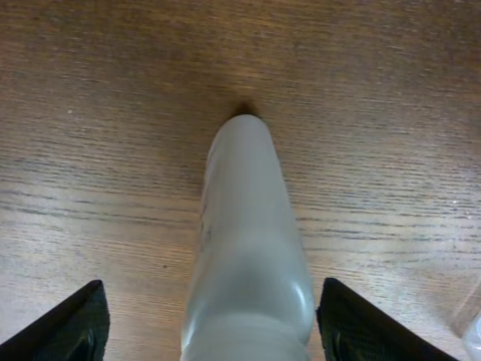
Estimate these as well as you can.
**how far the white bottle from gripper fingers**
From the fingertips, the distance to the white bottle comes to 2.8 centimetres.

